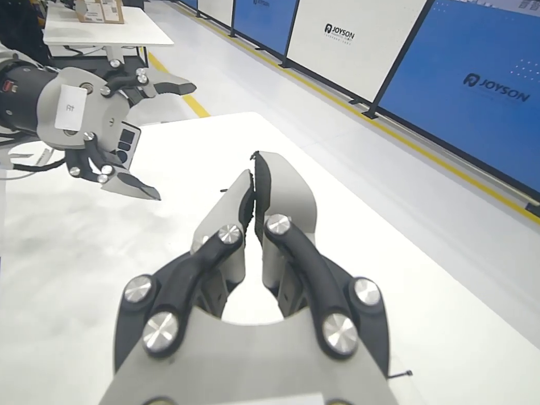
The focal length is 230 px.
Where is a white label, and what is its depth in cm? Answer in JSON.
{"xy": [73, 96], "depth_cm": 20.0}
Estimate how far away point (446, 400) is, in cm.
27.2
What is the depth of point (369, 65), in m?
2.196
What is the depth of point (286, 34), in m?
2.782
